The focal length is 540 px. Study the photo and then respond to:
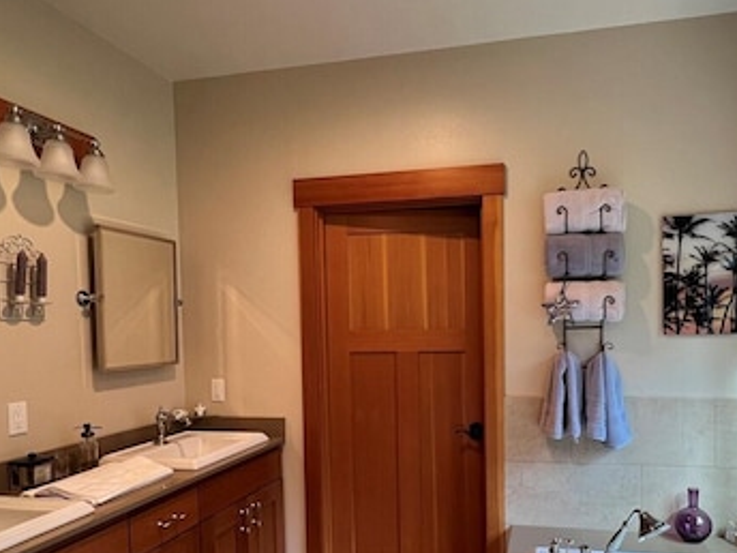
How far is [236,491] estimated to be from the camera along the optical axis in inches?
89.4

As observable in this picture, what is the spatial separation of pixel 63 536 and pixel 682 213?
2.44 m

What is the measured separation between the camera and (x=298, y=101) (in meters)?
2.81

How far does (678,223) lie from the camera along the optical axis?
216 centimetres

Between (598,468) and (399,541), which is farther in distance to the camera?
(399,541)

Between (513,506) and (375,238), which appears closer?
(513,506)

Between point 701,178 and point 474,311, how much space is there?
1115mm

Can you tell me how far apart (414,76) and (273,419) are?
5.77 feet

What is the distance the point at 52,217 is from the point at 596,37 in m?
2.31

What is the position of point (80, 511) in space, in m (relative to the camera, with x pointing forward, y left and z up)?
(1.60, 0.82, -0.69)

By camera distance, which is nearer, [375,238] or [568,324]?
[568,324]

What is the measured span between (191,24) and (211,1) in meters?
0.22

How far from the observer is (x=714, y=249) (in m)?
2.11

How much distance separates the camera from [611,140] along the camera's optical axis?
231cm

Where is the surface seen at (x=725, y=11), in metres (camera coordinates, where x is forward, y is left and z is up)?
(2.19, -1.45, 1.05)

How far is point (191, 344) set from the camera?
9.41 ft

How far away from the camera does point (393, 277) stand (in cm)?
270

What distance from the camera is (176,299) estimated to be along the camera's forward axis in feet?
9.31

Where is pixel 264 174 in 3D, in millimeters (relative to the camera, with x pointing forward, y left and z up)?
(2833, 477, 465)

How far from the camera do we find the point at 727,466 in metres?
2.00

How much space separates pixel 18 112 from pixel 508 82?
73.7 inches
